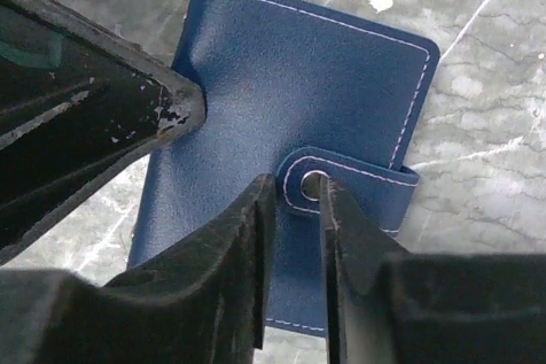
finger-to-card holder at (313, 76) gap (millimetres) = 35
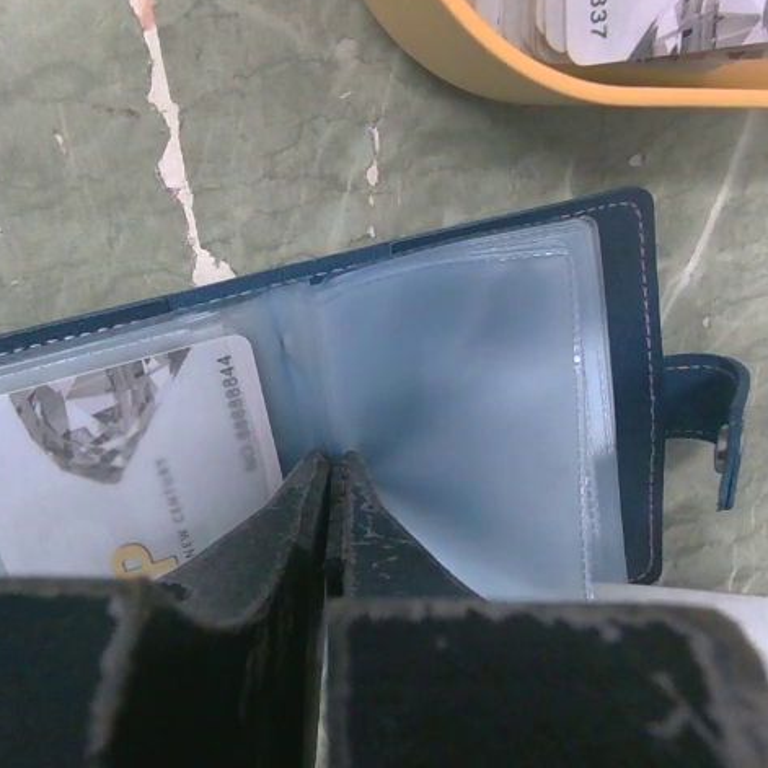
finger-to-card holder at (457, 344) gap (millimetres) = 37
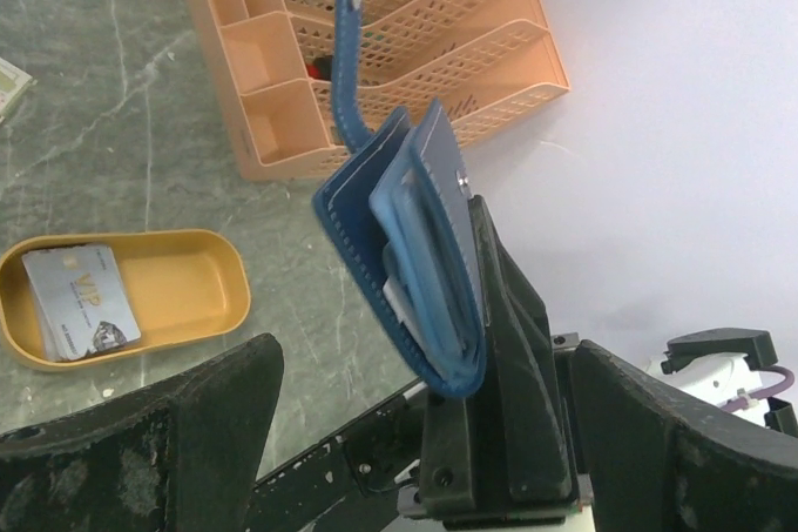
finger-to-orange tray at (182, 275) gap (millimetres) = 423
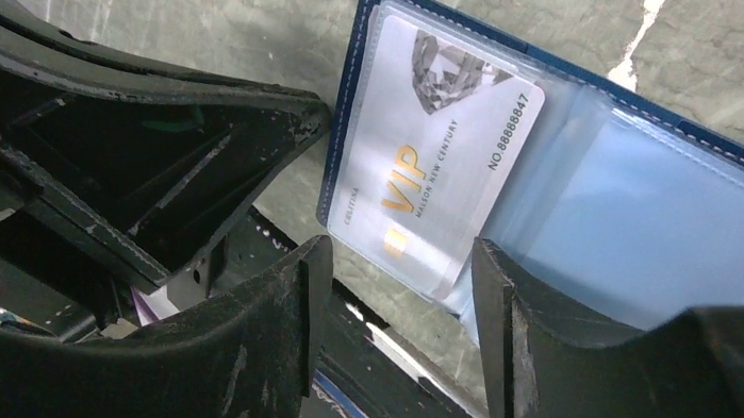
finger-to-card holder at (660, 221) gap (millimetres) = 75
